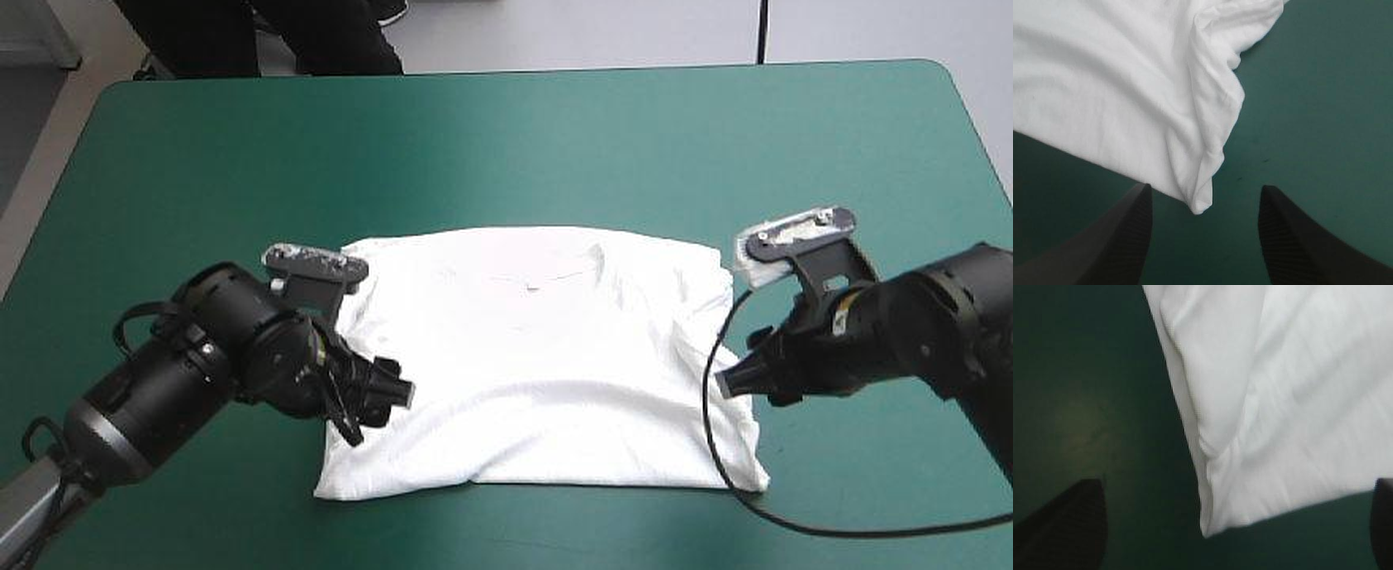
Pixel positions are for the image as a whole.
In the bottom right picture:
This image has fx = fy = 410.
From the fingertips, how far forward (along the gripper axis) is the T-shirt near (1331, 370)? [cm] 11.4
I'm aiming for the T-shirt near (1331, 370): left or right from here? right
